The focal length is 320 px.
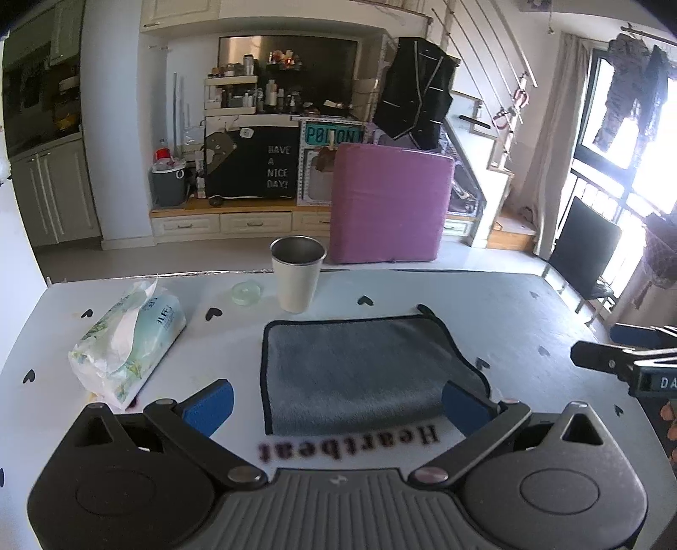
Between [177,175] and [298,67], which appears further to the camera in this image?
[177,175]

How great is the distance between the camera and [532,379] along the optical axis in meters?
0.45

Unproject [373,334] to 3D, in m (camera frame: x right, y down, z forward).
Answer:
(0.056, 0.039, 0.480)

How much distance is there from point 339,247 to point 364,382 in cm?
159.0

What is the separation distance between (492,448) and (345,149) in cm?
178.8

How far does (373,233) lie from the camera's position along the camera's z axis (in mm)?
1894

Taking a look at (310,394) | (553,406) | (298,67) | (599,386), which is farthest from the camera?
(298,67)

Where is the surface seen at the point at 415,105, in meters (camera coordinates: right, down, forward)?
(0.464, -1.212, 1.558)

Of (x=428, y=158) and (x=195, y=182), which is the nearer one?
(x=428, y=158)

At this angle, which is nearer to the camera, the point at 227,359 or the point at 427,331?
the point at 227,359

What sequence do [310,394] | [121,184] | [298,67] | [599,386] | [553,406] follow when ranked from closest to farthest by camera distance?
[310,394], [553,406], [599,386], [298,67], [121,184]

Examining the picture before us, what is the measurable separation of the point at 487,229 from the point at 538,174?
91.6 centimetres

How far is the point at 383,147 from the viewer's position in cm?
160.1

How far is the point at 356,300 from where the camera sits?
55.2 cm

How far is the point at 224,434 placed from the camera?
0.34 metres

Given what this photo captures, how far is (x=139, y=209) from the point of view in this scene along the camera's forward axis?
1749mm

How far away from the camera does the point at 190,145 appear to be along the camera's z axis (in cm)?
193.2

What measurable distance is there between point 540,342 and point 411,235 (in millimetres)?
1547

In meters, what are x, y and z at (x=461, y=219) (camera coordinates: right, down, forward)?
(0.983, -0.708, 2.302)

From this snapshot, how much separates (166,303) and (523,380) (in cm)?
56.8

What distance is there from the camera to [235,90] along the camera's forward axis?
154.1 cm

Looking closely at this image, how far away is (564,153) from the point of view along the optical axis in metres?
2.02

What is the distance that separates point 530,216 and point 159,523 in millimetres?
3337
